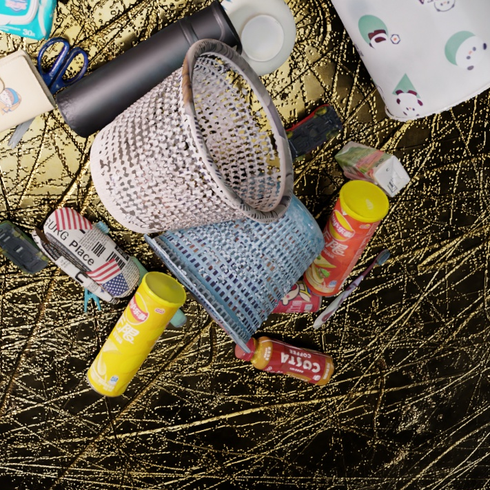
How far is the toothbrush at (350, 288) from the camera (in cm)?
109.2
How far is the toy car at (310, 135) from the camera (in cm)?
94.5
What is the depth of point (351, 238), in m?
0.921
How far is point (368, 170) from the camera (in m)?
0.918
